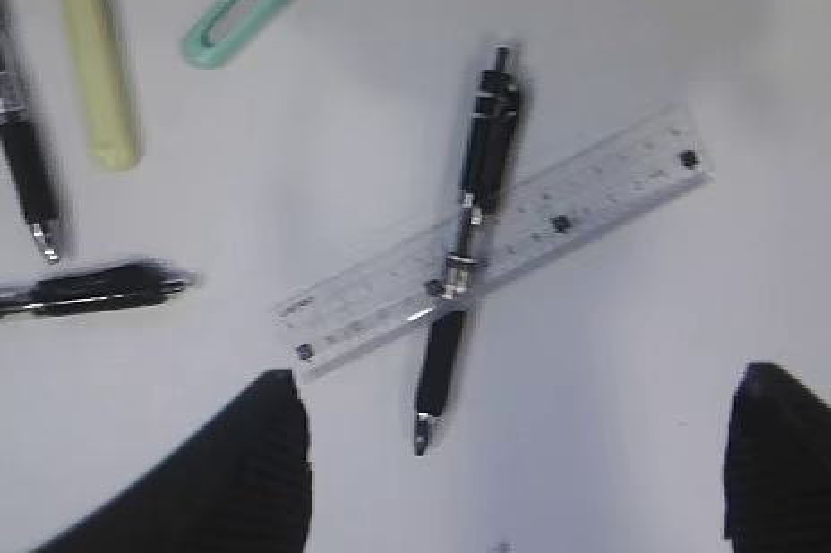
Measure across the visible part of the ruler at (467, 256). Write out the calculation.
Physical size ≈ 15.9 cm
Endpoints: (288, 347), (697, 140)
Size in the image = √((697 - 288)² + (347 - 140)²) = 458 px
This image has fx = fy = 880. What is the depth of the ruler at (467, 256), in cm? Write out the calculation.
Depth = focal length · physical size / size in the image = 880 · 15.9 / 458 = 30.6 cm
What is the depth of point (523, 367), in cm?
31.5
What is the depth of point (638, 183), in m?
0.304
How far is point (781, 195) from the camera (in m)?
0.301
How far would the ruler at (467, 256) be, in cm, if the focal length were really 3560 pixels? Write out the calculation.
Depth = focal length · physical size / size in the image = 3560 · 15.9 / 458 = 123.6 cm
